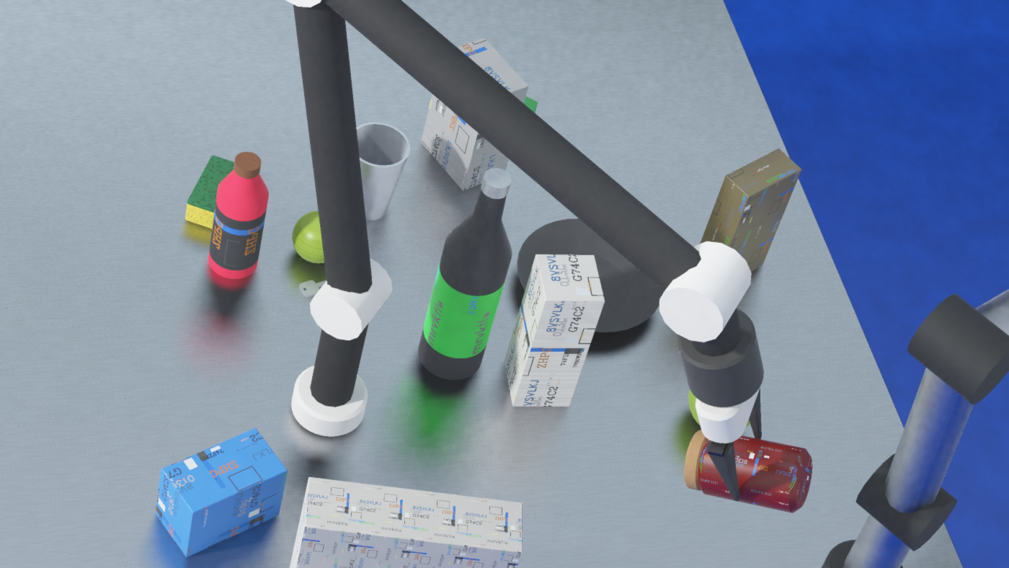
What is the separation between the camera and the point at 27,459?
248.1 centimetres

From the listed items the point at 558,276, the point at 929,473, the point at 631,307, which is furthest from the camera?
the point at 631,307

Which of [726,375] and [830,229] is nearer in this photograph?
[726,375]

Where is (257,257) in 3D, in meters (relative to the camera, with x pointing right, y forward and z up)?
(-0.290, 2.705, 0.031)

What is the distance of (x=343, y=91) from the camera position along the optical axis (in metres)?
2.255

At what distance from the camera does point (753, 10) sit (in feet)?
13.607

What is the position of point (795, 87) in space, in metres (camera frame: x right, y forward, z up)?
(0.509, 4.031, 0.344)

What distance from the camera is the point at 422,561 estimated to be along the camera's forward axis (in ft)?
7.637

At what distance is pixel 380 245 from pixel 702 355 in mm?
727

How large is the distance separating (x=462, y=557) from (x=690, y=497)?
39.2cm

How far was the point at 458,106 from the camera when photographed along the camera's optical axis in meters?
2.127

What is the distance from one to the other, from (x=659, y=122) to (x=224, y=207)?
66.7cm

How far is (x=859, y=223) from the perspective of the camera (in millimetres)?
3837

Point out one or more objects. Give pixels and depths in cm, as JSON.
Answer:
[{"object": "key", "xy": [310, 287], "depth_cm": 271.3}]

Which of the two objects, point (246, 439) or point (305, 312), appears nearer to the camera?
point (246, 439)

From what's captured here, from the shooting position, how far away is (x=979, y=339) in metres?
2.142

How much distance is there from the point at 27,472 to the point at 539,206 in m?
0.750

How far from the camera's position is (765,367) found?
277.0 cm
